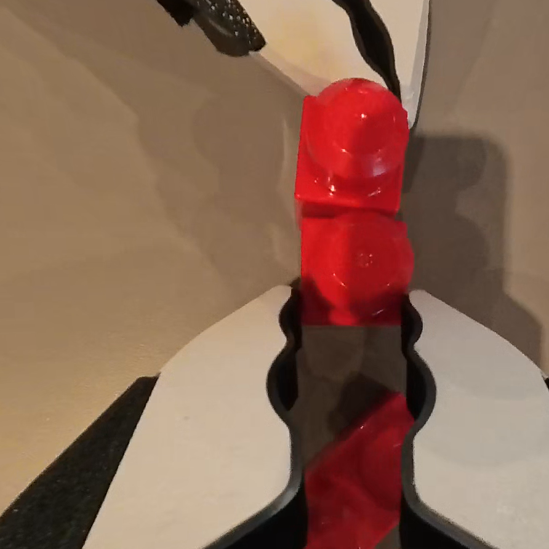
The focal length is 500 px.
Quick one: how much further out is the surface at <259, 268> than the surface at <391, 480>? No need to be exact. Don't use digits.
Five centimetres
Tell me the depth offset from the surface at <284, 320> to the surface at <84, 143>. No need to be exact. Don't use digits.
Eight centimetres
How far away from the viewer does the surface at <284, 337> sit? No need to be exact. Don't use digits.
Ten centimetres
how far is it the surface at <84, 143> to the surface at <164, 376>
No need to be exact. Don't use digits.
Thirteen centimetres
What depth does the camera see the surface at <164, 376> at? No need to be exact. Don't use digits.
Ten centimetres
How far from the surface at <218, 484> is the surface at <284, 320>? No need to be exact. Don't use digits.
Five centimetres
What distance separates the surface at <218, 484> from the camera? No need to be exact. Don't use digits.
Seven centimetres
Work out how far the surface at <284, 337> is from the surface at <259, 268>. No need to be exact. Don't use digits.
Eight centimetres
